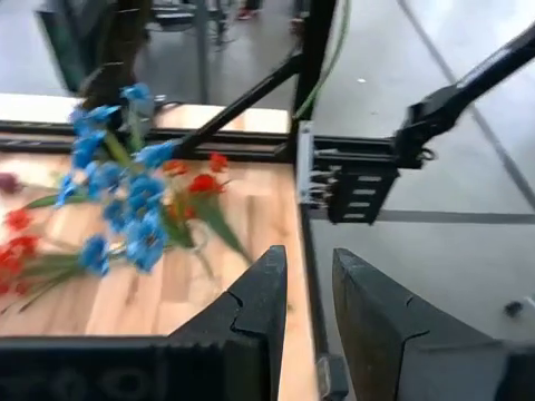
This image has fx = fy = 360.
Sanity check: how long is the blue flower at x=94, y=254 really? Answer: 3.1 centimeters
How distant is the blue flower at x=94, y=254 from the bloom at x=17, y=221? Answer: 39.4 centimeters
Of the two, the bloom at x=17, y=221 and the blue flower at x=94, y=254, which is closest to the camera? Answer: the blue flower
